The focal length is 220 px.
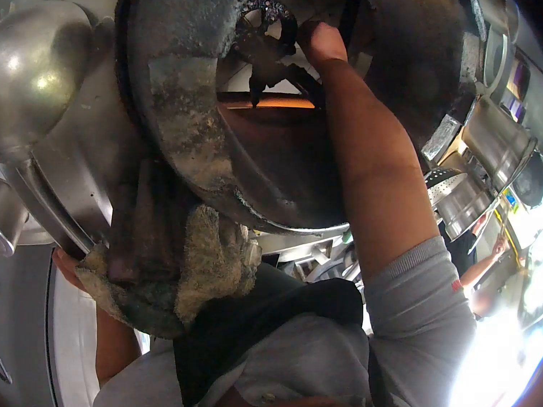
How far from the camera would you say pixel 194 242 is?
0.584 feet

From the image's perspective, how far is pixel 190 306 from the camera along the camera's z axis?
0.19 metres

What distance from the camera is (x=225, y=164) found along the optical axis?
0.15 m

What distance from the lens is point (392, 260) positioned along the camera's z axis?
16.9cm

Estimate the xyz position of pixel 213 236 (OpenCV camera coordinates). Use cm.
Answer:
(-5.4, 3.1, 20.1)

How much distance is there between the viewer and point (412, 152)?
0.21 m

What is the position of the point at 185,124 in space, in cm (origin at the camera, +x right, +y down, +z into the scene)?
(-5.2, -4.9, 12.2)

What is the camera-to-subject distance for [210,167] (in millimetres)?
151

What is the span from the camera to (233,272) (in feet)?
0.66

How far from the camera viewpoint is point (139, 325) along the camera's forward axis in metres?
0.16

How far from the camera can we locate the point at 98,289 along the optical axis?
0.14m
